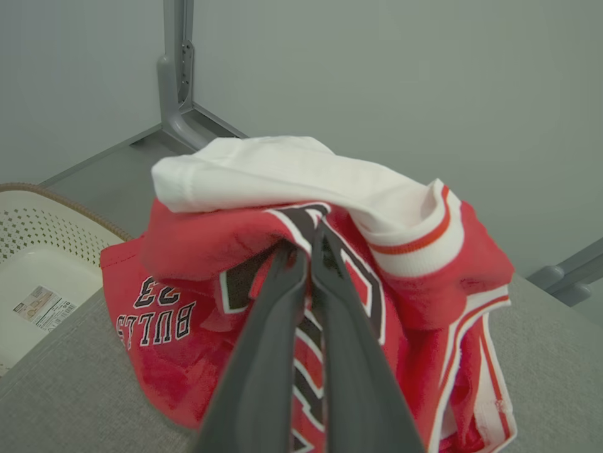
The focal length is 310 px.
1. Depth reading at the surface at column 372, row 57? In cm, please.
Estimated at 54.8 centimetres.
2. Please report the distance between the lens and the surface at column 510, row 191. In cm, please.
Maybe 56.9 centimetres.
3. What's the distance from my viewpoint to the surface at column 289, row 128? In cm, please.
That's 72.4 centimetres.
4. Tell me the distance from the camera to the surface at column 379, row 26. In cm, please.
Close to 51.3 centimetres.
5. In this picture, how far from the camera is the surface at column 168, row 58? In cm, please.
61.4 centimetres, roughly.
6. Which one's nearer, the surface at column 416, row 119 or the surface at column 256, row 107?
It looks like the surface at column 416, row 119 is nearer.
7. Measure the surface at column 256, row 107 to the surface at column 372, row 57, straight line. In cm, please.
Roughly 30.7 centimetres in a straight line.
